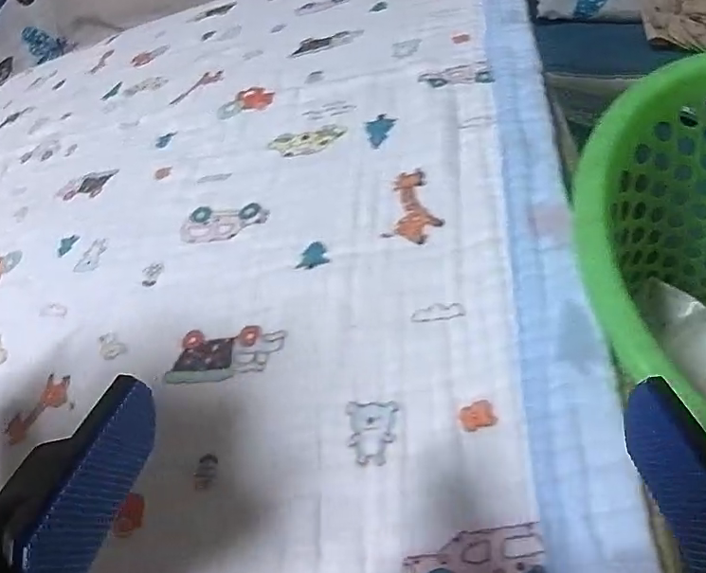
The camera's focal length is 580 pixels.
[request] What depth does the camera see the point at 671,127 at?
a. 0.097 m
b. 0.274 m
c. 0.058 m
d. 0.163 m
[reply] b
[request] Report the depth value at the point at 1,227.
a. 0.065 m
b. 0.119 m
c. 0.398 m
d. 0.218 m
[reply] c
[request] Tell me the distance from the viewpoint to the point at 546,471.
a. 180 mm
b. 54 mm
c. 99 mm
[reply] a
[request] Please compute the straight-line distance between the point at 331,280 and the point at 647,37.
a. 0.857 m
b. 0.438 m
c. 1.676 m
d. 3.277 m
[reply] a
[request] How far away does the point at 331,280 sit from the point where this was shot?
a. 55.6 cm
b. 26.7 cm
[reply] b
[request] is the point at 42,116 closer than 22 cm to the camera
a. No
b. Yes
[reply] a
